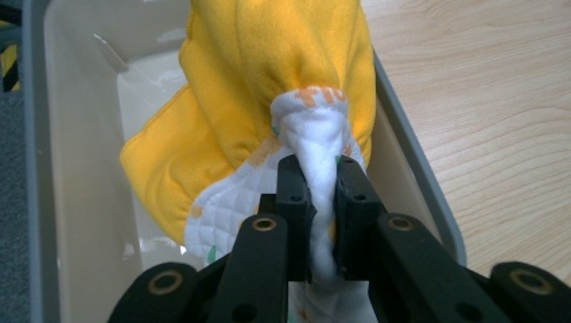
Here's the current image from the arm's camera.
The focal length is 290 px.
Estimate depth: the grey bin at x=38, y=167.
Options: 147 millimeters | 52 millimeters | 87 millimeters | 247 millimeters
147 millimeters
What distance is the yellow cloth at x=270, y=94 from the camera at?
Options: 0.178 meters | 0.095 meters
0.095 meters
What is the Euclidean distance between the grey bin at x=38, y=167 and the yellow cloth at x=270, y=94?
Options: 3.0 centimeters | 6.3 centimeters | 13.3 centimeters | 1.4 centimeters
13.3 centimeters
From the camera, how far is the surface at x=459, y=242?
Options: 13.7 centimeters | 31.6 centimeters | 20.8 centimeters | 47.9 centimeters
13.7 centimeters
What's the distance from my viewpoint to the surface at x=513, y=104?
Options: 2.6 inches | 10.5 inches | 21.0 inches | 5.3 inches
10.5 inches
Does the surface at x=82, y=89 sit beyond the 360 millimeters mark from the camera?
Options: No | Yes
No
